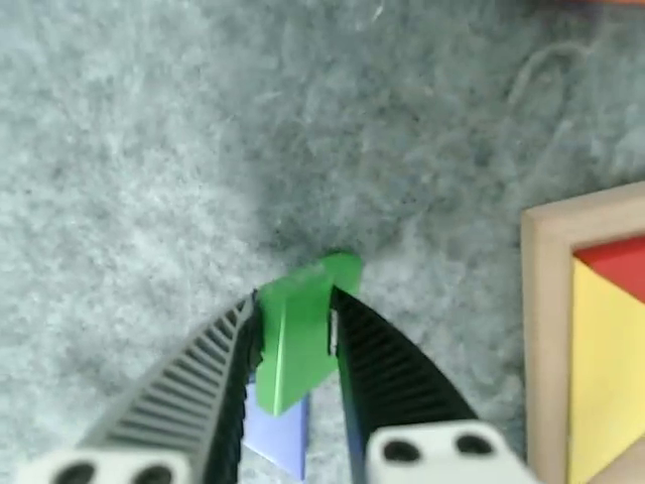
The point at (351, 402) has a depth from the camera of 8.9 cm.
The range from the camera to the point at (73, 461) is 7.0 cm.
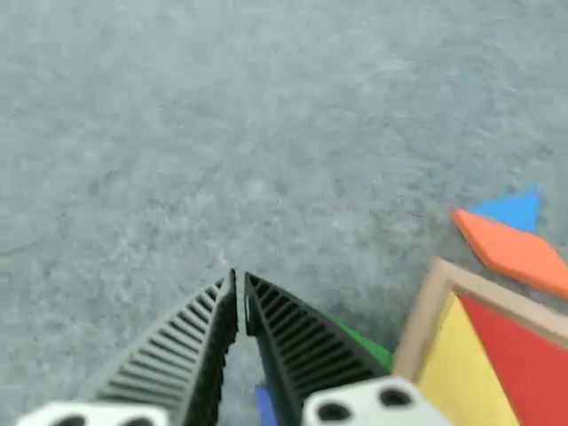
The point at (69, 236) has a depth from the camera of 21.8 cm.
The range from the camera to the point at (82, 102) is 26.4 cm.
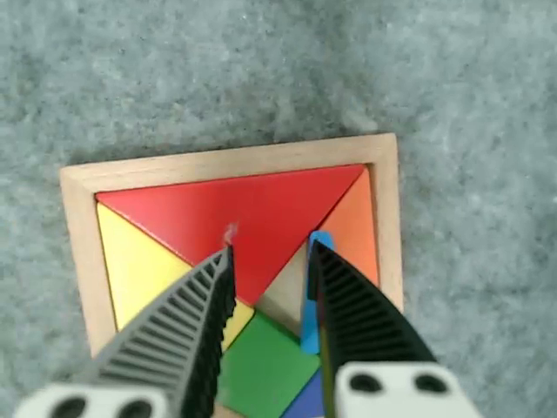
The point at (426, 78) has a depth from the camera of 16.3 cm.
The range from the camera to the point at (66, 225) is 14.4 cm.
